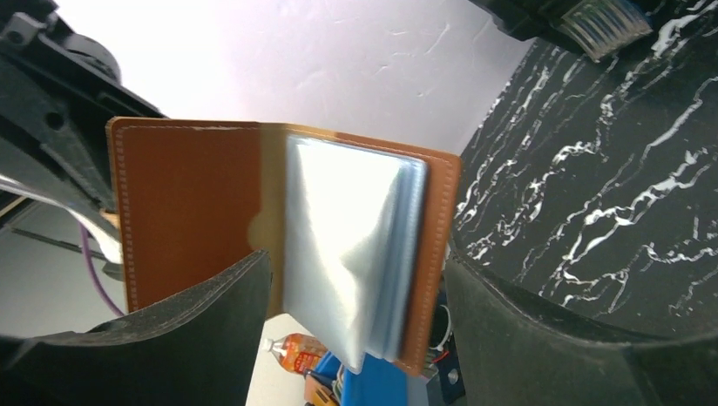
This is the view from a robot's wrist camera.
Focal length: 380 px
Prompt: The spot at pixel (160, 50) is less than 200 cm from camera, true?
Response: yes

